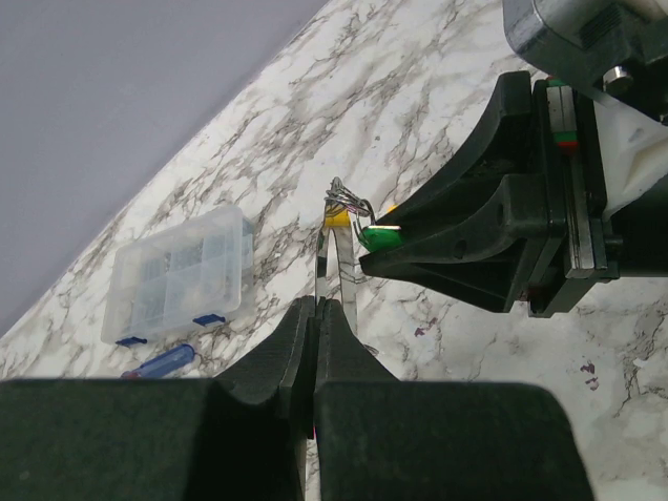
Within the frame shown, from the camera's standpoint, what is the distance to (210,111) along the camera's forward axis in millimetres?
676

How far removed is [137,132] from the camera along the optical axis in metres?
0.63

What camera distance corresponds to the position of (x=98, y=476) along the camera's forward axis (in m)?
0.03

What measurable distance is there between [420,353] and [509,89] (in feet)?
0.89

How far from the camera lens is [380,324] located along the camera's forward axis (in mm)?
398

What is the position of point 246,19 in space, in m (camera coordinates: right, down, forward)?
(-0.134, -0.352, 0.628)

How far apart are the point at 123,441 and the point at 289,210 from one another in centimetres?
49.0

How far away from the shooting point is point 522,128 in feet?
0.48

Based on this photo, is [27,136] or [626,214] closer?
[626,214]

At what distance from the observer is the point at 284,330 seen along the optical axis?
10.8 cm

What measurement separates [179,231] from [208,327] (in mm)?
128

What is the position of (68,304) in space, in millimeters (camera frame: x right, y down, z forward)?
(-411, 83, 634)

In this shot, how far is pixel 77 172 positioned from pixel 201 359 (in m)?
0.36

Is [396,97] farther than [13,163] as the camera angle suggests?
No

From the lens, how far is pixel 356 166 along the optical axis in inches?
19.55

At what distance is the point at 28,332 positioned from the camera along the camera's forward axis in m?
0.65

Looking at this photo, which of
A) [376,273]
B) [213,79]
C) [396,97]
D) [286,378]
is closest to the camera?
[286,378]

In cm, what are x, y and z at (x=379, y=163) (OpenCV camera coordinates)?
(5.3, -10.2, 48.3)

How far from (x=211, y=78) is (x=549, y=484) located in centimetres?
71.7

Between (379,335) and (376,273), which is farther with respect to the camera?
(379,335)

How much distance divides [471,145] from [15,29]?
575mm

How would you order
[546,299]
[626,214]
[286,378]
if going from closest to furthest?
[286,378]
[626,214]
[546,299]

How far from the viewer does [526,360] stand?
331 millimetres
